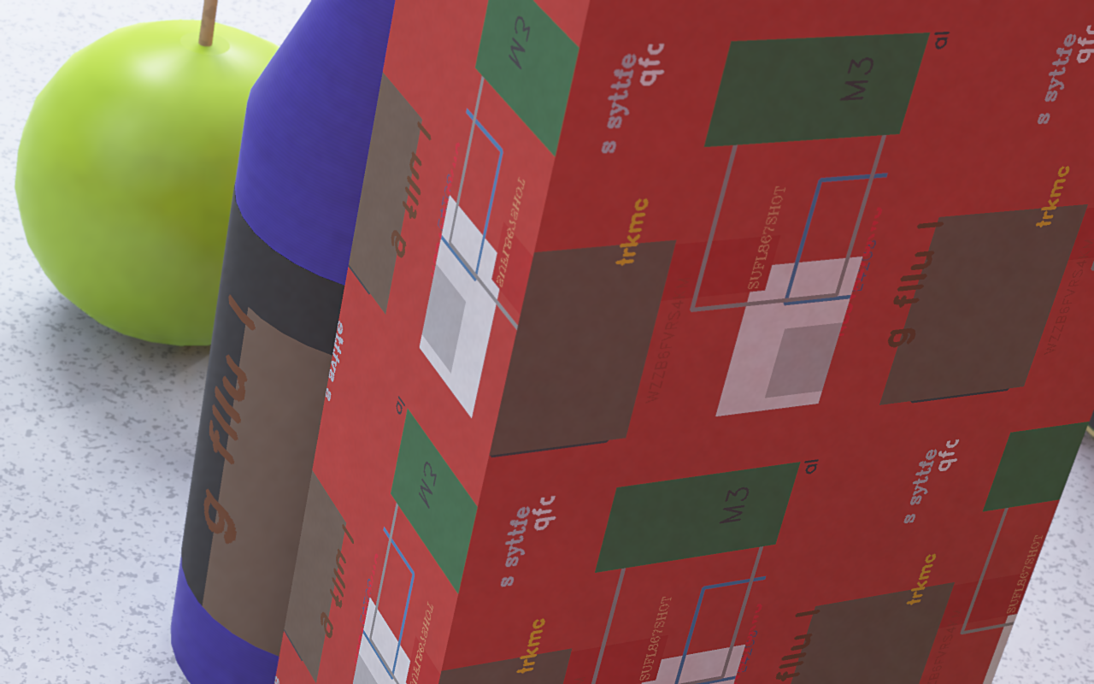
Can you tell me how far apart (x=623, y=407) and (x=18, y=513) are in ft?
0.476

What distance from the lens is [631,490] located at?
11.85 inches

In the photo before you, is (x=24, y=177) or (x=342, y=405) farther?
(x=24, y=177)

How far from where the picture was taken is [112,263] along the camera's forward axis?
42.2 centimetres

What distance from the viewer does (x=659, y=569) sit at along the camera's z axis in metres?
0.311

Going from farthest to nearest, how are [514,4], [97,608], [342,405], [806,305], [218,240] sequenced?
[218,240] > [97,608] > [342,405] > [806,305] > [514,4]

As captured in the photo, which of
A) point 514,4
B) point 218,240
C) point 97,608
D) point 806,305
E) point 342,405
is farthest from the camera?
point 218,240

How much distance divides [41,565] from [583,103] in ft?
0.536

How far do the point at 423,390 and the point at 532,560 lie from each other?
0.024 m

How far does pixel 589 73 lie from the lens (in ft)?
0.860

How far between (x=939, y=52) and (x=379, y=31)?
7.5 cm

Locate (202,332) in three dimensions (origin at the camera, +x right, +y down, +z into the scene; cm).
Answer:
(-6.0, -0.2, 43.4)

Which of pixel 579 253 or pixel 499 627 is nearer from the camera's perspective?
pixel 579 253

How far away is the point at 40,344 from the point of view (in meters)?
0.443

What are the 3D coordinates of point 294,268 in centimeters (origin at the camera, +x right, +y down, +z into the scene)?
(-3.3, -1.0, 33.1)

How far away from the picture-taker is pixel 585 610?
0.309 metres

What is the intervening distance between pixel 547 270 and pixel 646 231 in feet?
0.041

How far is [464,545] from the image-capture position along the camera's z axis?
29.5 centimetres

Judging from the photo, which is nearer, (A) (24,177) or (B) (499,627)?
(B) (499,627)

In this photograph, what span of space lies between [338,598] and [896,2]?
111mm

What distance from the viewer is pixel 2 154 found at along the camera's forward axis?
49.6cm

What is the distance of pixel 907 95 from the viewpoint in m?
0.285

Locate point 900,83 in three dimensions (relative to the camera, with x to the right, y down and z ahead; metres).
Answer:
(0.040, -0.029, 0.283)
